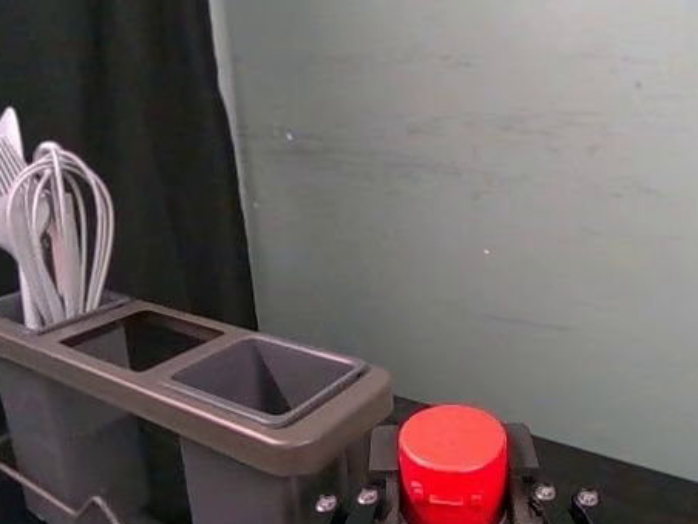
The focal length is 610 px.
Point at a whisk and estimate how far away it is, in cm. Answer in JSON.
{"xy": [71, 231], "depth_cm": 31.9}
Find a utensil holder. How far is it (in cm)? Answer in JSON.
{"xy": [318, 445], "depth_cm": 19.5}
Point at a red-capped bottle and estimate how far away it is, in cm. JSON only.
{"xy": [454, 475], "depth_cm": 13.4}
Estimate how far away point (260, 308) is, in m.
1.012
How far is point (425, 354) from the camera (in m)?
0.862
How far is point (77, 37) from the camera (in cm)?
80.5
